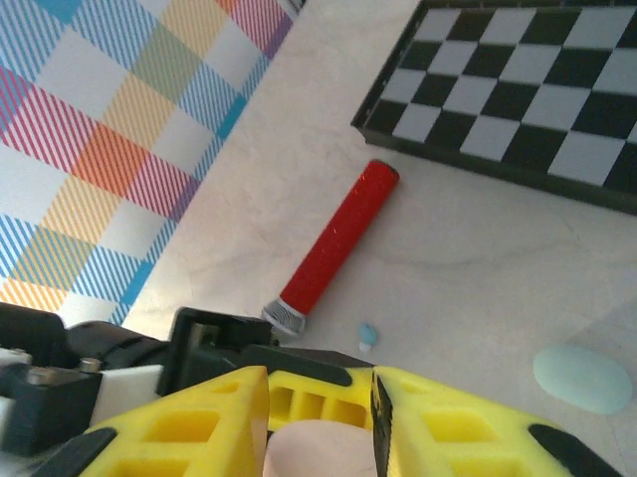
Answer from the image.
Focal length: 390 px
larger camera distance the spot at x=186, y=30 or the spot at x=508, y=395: spot at x=186, y=30
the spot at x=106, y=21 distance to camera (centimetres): 53.4
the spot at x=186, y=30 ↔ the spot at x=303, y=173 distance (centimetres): 31.2
